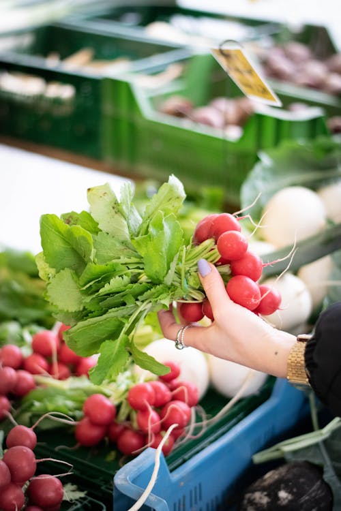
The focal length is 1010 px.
**Question:** Checking: how far is the green plastic crate at (191,140) from my camera right now?
A) 3.772 m
B) 1.757 m
**Answer:** B

**Question:** Estimate the distance between the camera and the white turnip at (184,361).
A) 1.735 m
B) 1.231 m
**Answer:** B

**Question:** Can you tell me whether the bunch of radish at (140,415) or the gold watch is closer to the camera?
A) the gold watch
B) the bunch of radish
**Answer:** A

